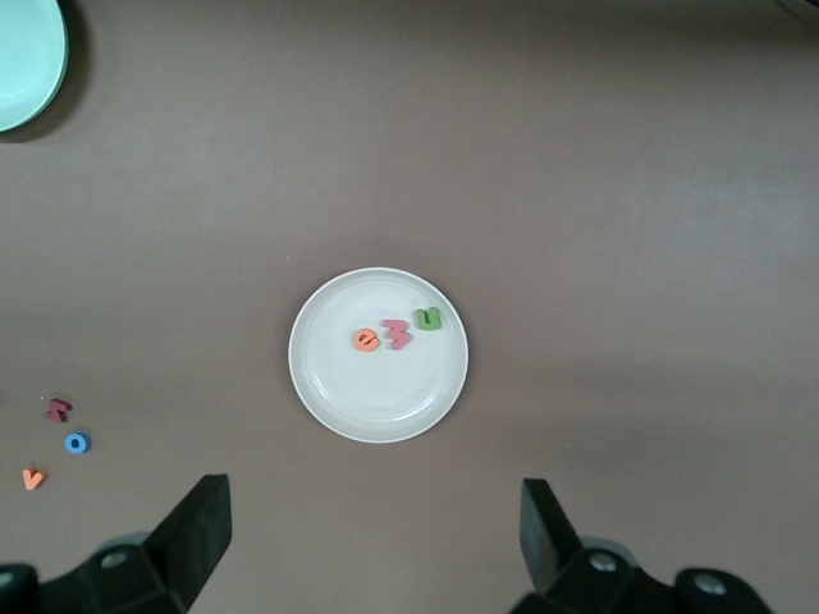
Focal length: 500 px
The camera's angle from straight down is 7°.
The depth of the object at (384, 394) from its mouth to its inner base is 14 millimeters.
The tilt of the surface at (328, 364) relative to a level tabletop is 3°.
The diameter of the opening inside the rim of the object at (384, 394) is 188 millimeters.
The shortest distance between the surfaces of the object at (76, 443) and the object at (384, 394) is 262 millimeters.
